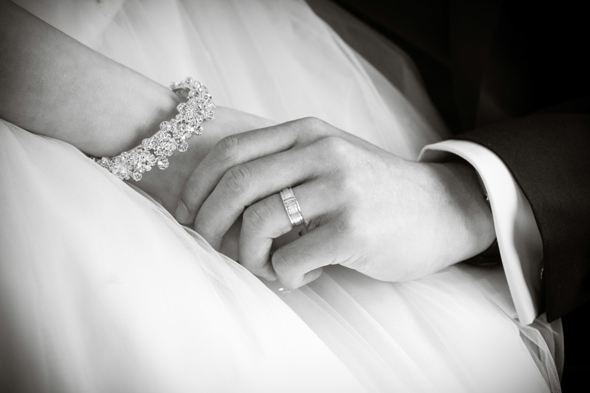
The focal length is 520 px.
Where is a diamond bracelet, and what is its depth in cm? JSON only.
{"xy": [165, 134], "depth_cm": 27.2}
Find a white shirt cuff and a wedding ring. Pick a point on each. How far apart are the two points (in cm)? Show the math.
White shirt cuff: pixel (505, 221), depth: about 29.0 cm
Wedding ring: pixel (292, 207), depth: about 25.9 cm
Difference in the image plane: about 12.0 cm
Depth difference = 29.0 - 25.9 = 3.1 cm
Straight-line distance = sqrt(difference in the image plane^2 + depth difference^2) = sqrt(12.0^2 + 3.1^2) = 12.4 cm
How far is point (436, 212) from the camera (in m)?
0.292
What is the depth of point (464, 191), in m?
0.310
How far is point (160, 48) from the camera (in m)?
0.340
